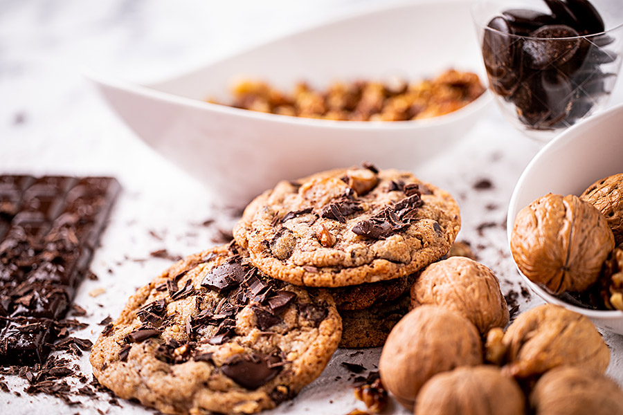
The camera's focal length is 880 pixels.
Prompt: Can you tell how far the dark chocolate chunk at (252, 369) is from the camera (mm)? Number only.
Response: 320

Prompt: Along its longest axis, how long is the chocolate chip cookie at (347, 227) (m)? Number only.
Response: 0.091

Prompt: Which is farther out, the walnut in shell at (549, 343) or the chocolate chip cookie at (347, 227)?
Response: chocolate chip cookie

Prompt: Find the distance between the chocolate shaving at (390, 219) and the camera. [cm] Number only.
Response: 35.6

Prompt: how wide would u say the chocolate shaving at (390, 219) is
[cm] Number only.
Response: 1.1

